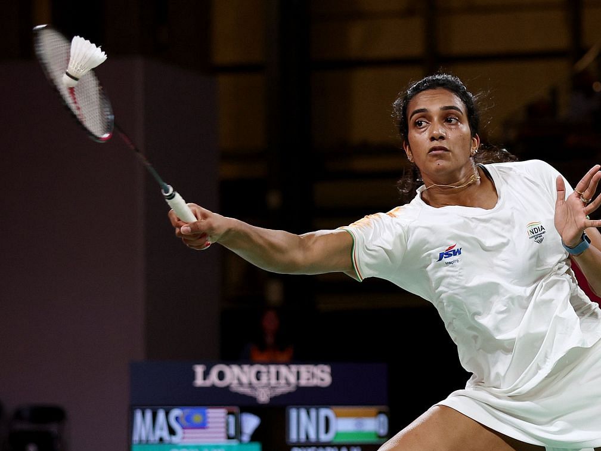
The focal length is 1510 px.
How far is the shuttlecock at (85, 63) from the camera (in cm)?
409.8
